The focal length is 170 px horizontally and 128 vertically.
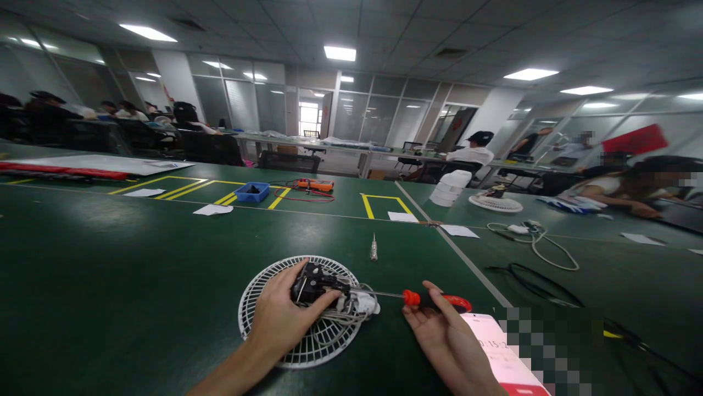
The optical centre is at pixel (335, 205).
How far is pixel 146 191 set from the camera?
2.212ft

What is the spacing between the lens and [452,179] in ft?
2.613

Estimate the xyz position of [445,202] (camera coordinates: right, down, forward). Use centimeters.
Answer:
(53.2, -1.8, 83.7)

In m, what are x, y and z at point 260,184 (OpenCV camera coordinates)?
(-0.329, -0.116, 0.768)

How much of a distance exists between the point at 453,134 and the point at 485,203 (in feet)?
21.125

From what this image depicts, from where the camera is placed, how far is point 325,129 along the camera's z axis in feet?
20.040

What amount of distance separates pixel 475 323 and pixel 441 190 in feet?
2.264

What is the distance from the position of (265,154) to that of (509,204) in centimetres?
147.7

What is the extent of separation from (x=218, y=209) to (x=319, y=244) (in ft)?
1.291

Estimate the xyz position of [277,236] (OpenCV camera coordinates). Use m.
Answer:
(-0.167, 0.125, 0.506)

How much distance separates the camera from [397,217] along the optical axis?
2.203ft

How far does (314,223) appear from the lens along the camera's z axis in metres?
0.592

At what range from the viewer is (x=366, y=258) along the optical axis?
455 mm

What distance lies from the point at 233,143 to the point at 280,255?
220.6cm

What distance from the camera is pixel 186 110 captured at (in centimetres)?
226.5

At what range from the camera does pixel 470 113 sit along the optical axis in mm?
5133

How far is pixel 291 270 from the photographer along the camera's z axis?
0.877 feet
